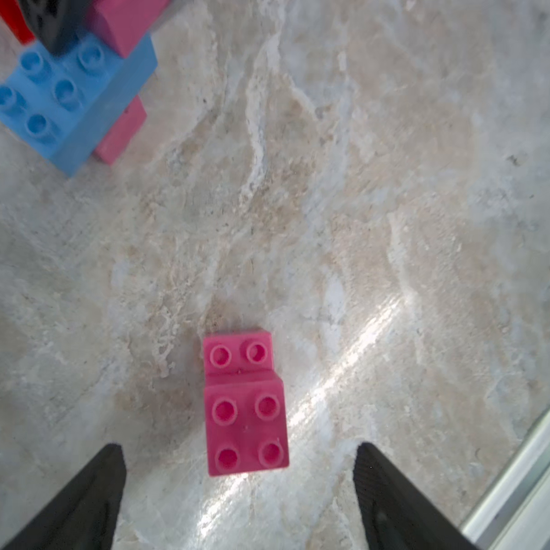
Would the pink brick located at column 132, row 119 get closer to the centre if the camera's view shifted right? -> no
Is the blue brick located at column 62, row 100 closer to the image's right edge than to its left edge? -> no
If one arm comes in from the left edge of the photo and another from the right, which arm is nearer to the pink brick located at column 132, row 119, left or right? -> left
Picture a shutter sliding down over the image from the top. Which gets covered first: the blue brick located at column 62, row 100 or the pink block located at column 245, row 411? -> the blue brick
